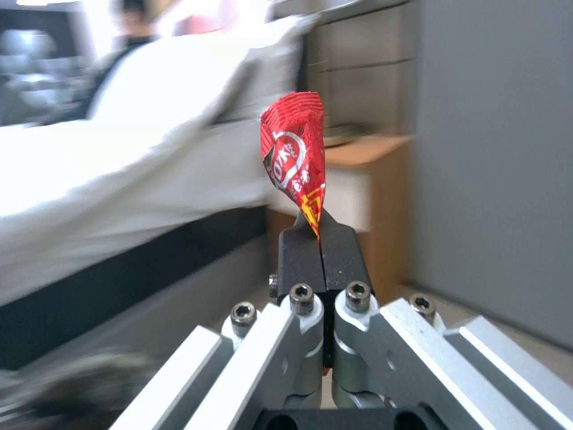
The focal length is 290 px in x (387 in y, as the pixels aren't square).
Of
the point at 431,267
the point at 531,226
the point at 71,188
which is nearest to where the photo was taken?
the point at 71,188

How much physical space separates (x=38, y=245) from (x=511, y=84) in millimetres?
975

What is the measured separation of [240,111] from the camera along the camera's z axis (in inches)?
32.40

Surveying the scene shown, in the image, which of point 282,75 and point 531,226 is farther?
point 282,75

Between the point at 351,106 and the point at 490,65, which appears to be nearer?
the point at 490,65

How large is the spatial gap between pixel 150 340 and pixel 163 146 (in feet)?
1.66

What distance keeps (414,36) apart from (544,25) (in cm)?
25.6

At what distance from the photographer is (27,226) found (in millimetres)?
472

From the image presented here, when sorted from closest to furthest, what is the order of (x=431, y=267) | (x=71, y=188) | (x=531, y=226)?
(x=71, y=188) < (x=531, y=226) < (x=431, y=267)

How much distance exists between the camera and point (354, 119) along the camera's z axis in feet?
3.03

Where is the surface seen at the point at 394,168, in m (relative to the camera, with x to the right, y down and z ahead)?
(0.283, -0.092, 0.779)

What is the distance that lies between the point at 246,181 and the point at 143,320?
451mm

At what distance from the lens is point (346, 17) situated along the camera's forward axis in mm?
843

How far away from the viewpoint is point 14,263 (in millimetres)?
479

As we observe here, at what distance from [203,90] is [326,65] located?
0.41 m

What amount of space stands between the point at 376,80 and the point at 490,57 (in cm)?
28.2

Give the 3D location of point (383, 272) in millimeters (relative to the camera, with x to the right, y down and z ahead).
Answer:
(262, 122, 808)

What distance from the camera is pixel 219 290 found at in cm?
109.4

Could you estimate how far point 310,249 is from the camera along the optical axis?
0.405ft

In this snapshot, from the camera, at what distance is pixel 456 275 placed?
851mm

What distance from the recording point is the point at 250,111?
0.84 metres

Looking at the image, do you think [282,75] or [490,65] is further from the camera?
[282,75]

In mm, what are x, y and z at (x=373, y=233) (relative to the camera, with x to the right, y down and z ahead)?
(212, 38, 728)
